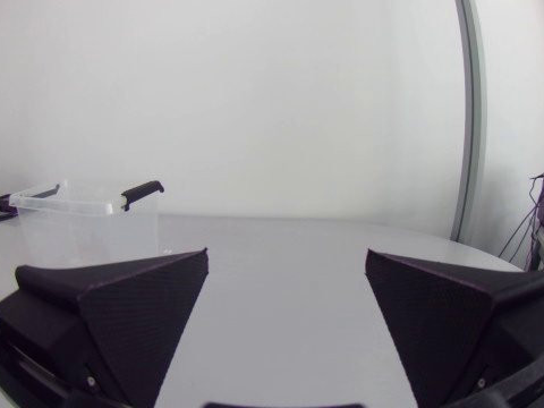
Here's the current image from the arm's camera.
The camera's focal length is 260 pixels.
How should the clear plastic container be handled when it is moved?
It should be gripped firmly but gently and kept level, so that the plastic does not crack or tip.
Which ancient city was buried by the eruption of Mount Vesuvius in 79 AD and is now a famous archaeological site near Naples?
The ancient city was Pompeii.
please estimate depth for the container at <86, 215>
Roughly 25.9cm from the viewpoint.
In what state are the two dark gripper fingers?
Open, spread apart
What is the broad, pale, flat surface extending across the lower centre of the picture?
A white tabletop
